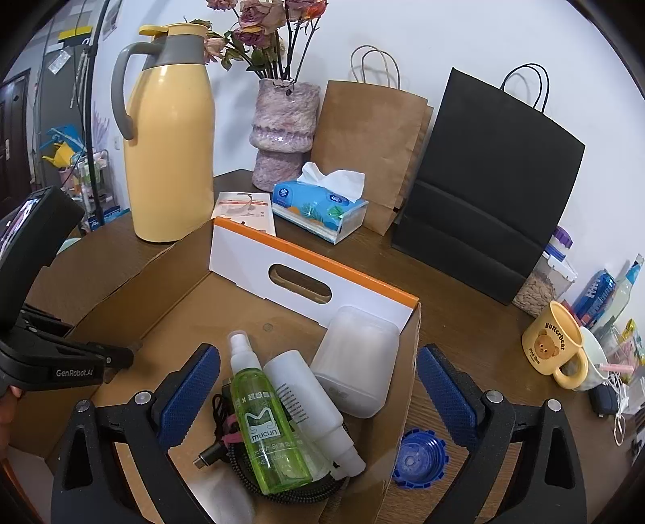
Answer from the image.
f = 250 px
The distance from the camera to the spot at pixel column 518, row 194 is 26.9 centimeters.
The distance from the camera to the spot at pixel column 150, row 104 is 18.6 centimeters.
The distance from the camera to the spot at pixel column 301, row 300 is 24.8 centimeters.
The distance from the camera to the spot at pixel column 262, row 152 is 45.2 centimeters.
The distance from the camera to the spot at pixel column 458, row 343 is 26.7 centimeters.
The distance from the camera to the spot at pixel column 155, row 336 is 19.7 centimeters.
